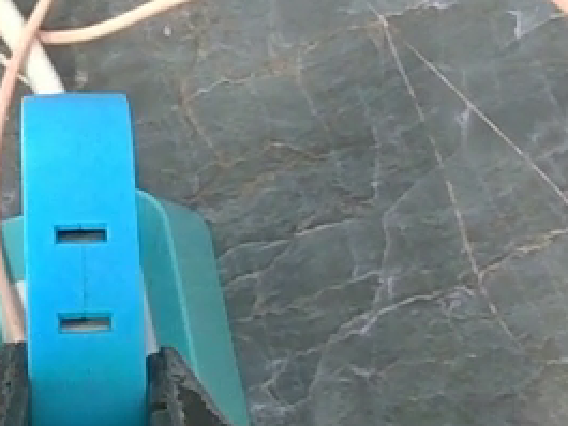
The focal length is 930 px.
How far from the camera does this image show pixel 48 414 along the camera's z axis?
12.1 cm

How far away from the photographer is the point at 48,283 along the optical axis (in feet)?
0.410

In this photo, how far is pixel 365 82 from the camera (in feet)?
0.702

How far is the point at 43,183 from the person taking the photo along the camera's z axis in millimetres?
129

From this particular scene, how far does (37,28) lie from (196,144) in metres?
0.047

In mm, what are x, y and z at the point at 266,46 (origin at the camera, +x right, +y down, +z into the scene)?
(-5, -38, 220)

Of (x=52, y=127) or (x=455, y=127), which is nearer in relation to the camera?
(x=52, y=127)

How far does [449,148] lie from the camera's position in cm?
20.8

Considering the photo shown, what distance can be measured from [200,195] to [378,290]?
0.150 ft

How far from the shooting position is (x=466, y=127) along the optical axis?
209 millimetres

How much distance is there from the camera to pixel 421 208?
0.682ft

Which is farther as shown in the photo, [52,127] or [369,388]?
[369,388]

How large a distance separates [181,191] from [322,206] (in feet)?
0.109

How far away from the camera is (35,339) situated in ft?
0.404

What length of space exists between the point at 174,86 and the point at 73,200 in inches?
3.84

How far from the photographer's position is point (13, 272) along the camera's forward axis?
0.203 meters

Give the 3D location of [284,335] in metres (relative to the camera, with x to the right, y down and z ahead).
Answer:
(-0.001, 0.027, 0.209)

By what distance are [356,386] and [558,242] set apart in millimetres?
50

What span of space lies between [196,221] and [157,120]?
0.033 meters

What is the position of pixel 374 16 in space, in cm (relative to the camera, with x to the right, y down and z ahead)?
(1.9, -4.4, 21.6)
